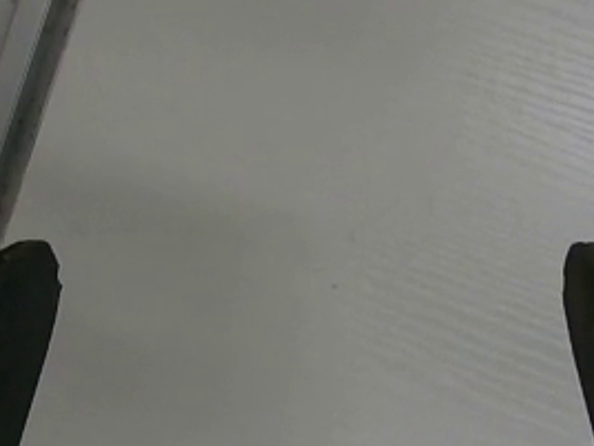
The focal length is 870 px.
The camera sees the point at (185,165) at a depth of 27.7cm.
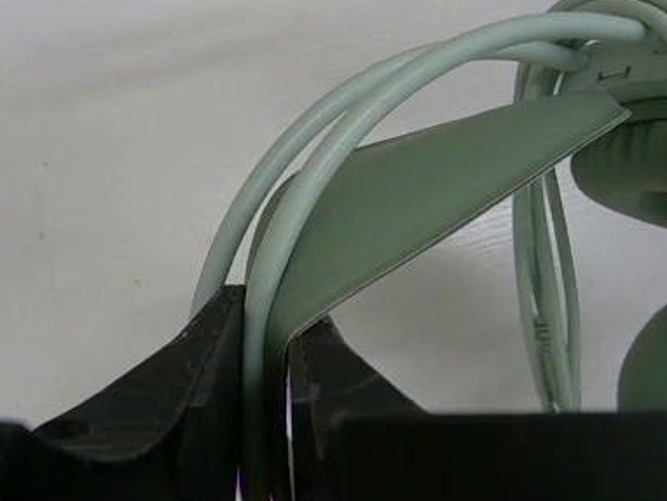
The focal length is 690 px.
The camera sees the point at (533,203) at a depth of 20.1cm.
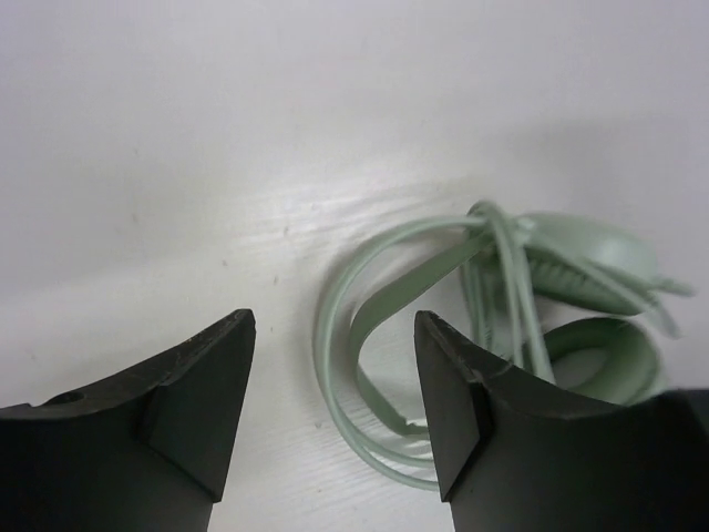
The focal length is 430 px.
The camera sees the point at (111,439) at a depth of 6.0cm.
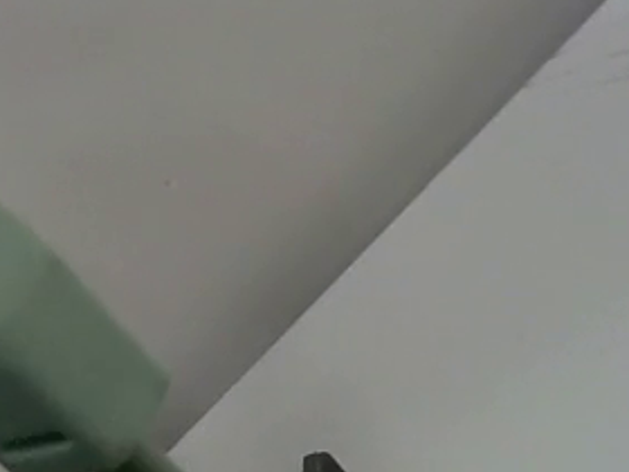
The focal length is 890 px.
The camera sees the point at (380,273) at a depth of 81.3cm.
